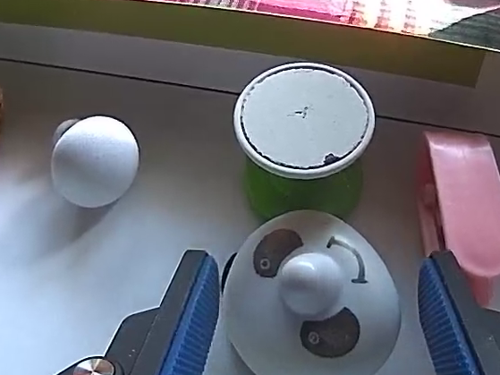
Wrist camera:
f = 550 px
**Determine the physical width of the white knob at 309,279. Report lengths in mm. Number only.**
14

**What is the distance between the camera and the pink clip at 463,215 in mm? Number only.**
125

